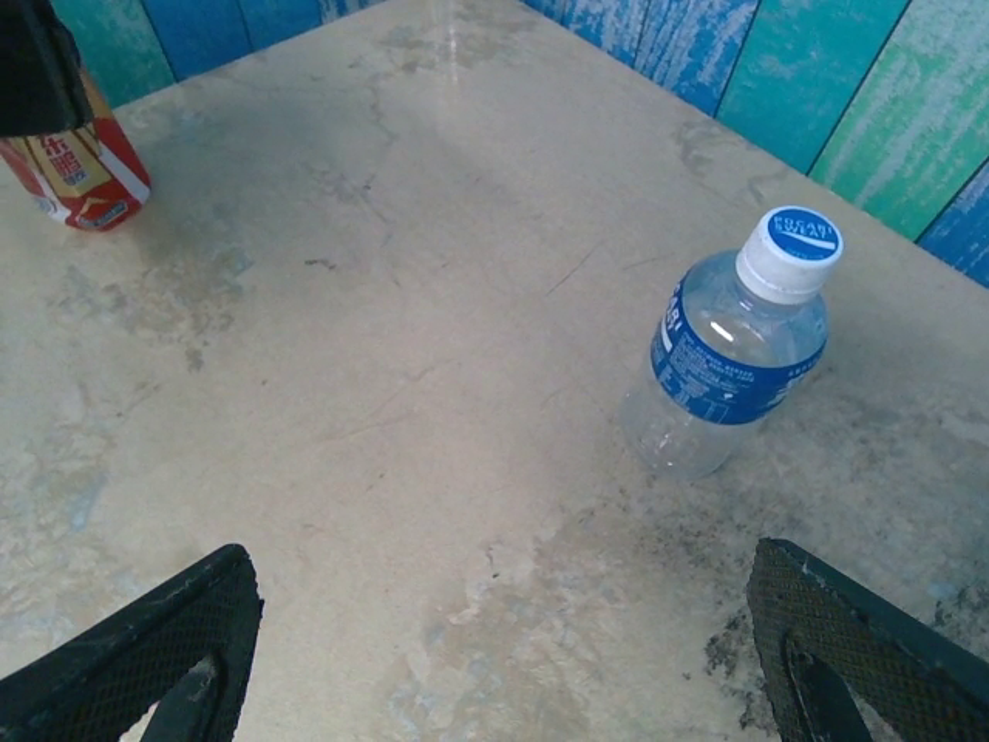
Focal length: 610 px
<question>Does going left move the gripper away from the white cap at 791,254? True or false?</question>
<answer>True</answer>
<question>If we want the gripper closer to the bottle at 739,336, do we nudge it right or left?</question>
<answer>Right</answer>
